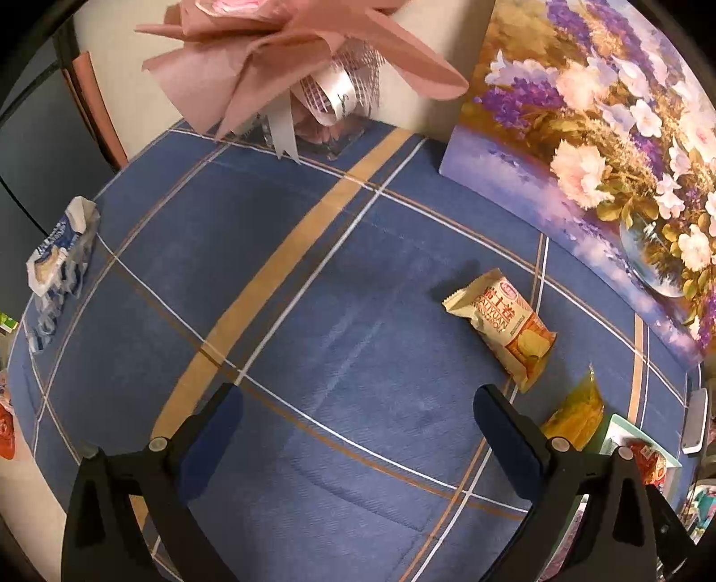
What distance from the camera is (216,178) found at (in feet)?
0.92

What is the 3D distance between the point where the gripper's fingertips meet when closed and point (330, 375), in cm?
7.3

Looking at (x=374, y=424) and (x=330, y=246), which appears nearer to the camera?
(x=374, y=424)

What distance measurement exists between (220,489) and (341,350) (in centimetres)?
15.0

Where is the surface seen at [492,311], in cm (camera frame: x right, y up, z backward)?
(10.2, -0.3, -18.9)

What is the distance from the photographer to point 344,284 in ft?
0.76

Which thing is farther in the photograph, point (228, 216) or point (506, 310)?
point (228, 216)

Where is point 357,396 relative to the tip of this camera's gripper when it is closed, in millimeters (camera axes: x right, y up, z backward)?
(1, -31, -64)

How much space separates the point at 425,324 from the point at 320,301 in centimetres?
8.8

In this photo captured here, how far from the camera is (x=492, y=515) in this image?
156 millimetres

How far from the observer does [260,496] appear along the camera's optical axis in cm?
15.8

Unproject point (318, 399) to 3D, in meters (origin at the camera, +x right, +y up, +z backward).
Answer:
(-0.028, -0.068, -0.192)

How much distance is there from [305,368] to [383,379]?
60 millimetres

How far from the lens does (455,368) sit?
0.21 metres

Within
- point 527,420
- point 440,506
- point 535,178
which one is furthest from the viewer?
point 535,178

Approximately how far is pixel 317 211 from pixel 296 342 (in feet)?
0.44

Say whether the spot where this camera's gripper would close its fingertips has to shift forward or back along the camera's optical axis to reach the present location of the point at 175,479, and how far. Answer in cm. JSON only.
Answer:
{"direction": "back", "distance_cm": 8.0}

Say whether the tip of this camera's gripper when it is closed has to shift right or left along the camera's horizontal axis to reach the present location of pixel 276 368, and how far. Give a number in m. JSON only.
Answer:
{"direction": "left", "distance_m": 0.061}

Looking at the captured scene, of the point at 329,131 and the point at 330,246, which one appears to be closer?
the point at 330,246

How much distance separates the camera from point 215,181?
279 mm

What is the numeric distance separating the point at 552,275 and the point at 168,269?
16.13 inches

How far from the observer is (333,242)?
0.25 metres

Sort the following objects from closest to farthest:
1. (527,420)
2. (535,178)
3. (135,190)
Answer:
(527,420) → (535,178) → (135,190)

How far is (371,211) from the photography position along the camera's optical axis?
0.870ft

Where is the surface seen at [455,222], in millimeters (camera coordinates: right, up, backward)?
(105, 90, -267)

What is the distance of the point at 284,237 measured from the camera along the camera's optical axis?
0.811 ft

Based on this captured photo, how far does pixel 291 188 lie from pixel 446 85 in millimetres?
191
